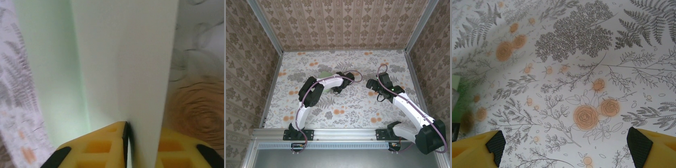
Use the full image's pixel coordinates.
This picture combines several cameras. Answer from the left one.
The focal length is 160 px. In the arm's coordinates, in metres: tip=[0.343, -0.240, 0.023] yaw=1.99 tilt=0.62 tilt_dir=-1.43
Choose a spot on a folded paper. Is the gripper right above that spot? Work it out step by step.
Folded paper: pixel (121, 47)
Spot straight below the gripper: (133, 128)
Offset right in the image ≈ -0.011 m
Offset up in the image ≈ 0.047 m
Image right, in the arm's axes = (cos(yaw), sin(yaw)) = (cos(1.99), sin(1.99)) = (-0.407, 0.913)
Image up, in the arm's axes = (-sin(yaw), cos(yaw)) = (-0.913, -0.407)
Move = offset right · image right + offset up · image up = -0.011 · (-0.407, 0.913) + 0.047 · (-0.913, -0.407) = (-0.038, -0.029) m
New position = tip + move = (0.343, -0.240) + (-0.038, -0.029) = (0.305, -0.269) m
Length of the move = √((-0.038)² + (-0.029)²) = 0.048 m
Lined up (within 0.02 m)? 0.048 ≥ 0.02, so no
